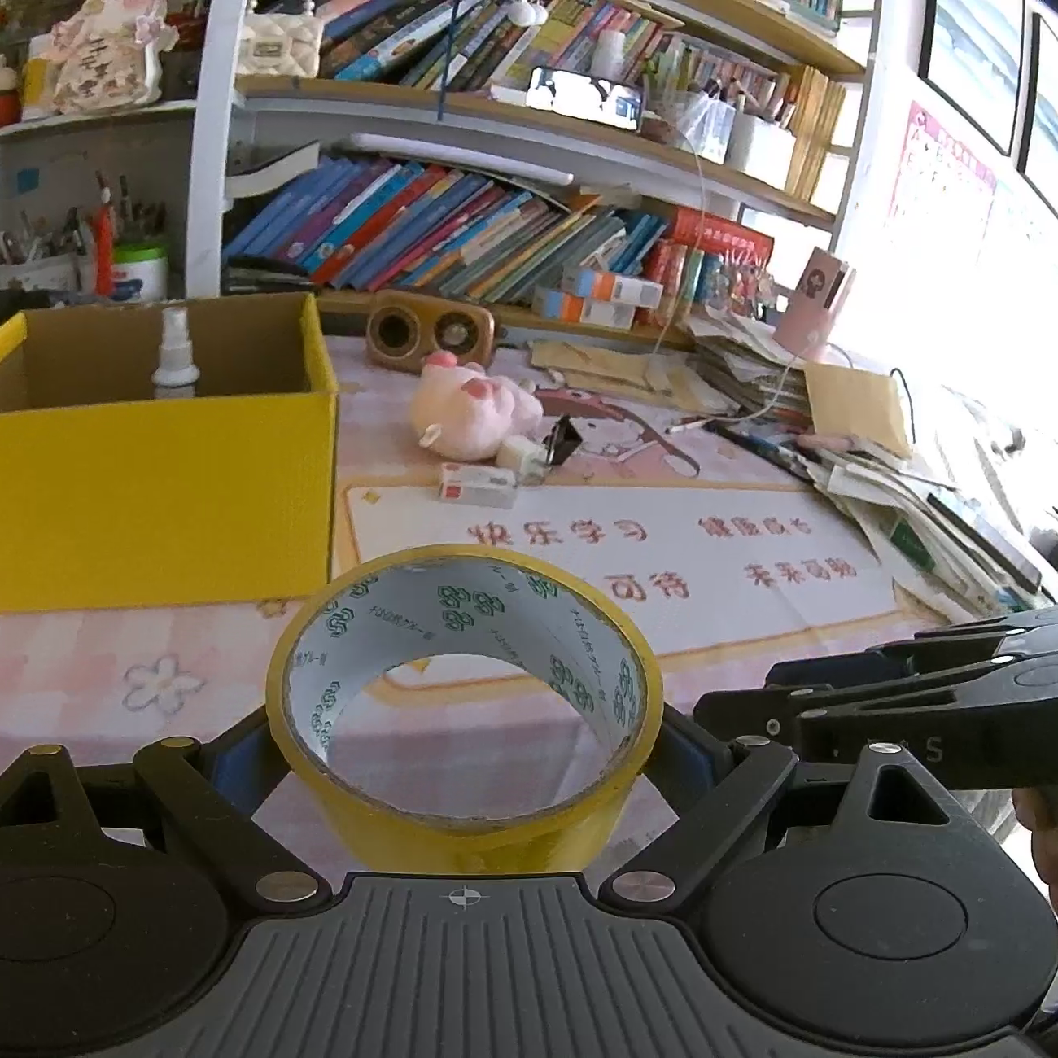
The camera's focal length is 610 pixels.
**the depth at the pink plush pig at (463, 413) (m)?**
0.429 m

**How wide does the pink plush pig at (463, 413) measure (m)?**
0.082 m

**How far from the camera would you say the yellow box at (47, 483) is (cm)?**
23.2 cm

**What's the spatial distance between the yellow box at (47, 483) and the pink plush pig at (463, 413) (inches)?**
11.2 in

